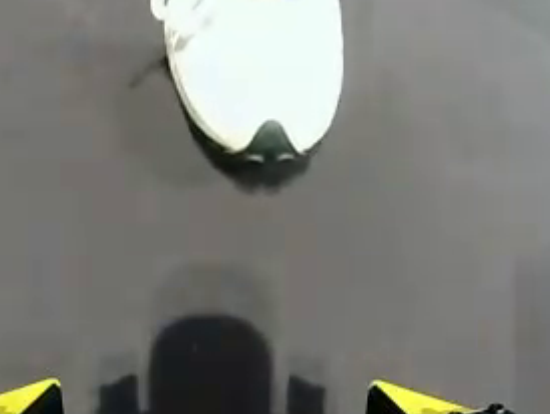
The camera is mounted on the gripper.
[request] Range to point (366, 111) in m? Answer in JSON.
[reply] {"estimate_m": 0.27}
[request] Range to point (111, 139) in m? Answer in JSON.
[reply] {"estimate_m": 0.24}
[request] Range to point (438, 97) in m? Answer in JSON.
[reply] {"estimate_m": 0.28}
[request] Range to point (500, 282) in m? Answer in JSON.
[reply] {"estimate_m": 0.26}
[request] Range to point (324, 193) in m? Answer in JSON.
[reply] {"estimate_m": 0.25}
